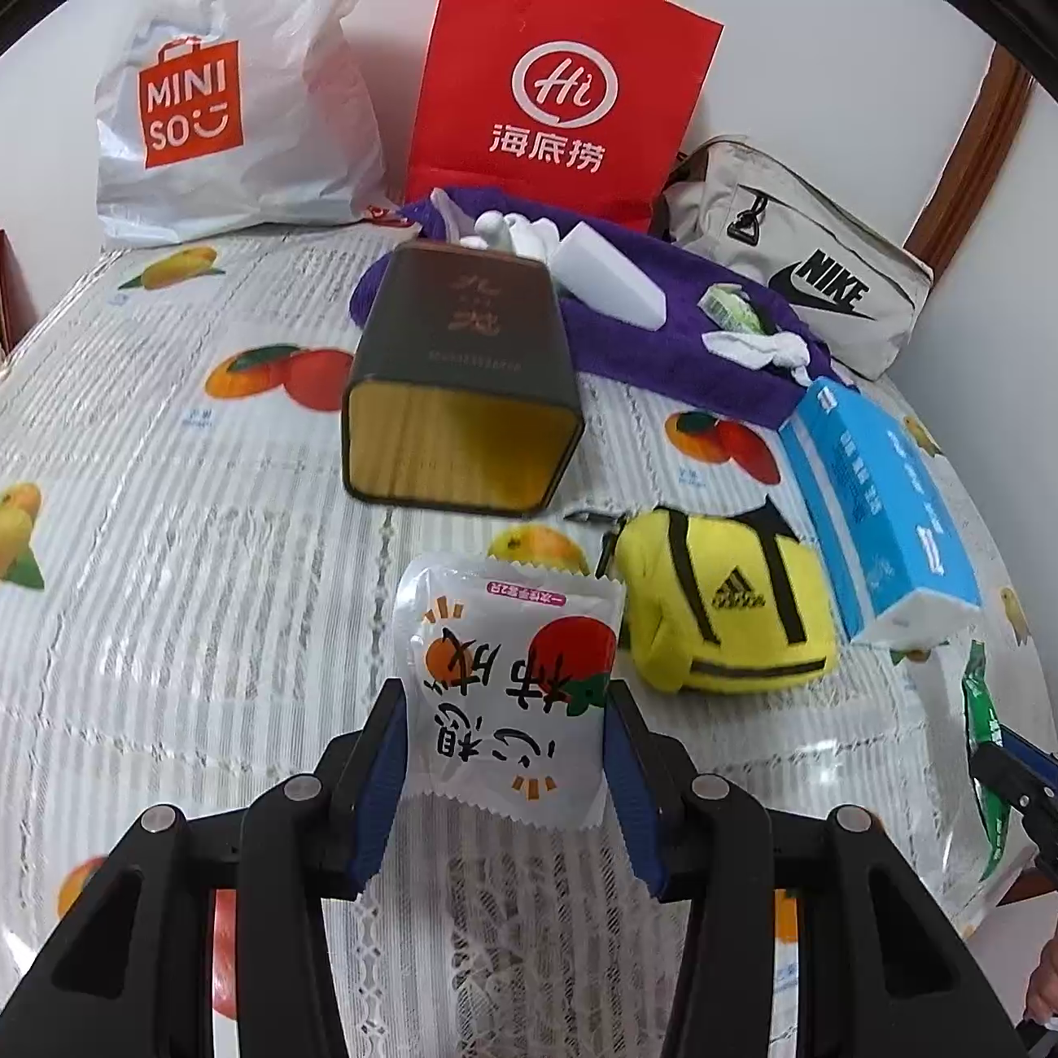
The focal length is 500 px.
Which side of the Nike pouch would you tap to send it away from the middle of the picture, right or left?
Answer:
Left
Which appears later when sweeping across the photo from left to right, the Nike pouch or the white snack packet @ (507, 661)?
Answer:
The Nike pouch
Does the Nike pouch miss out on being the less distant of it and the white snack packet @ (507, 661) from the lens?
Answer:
Yes
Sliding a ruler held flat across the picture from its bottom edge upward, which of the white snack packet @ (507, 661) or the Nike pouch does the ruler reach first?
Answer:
The white snack packet
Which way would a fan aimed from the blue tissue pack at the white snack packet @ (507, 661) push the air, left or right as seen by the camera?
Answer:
Left
